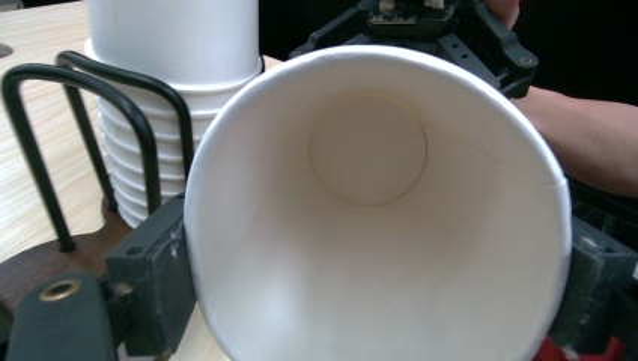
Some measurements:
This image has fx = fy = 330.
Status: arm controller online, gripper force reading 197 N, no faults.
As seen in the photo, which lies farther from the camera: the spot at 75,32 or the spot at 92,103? The spot at 75,32.
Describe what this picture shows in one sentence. A dark gripper holds a white paper cup with its open end facing the camera, beside a stack of similar cups in a holder with black metal loops, while a person's arm is visible behind.
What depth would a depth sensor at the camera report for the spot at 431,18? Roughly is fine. 18 centimeters.
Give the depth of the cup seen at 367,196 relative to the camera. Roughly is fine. 14 centimeters.
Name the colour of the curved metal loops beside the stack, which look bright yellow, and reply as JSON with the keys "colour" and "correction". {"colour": "black", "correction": "The curved metal loops are black, not bright yellow."}
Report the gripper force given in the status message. 197 N
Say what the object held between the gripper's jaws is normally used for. Holding drinks
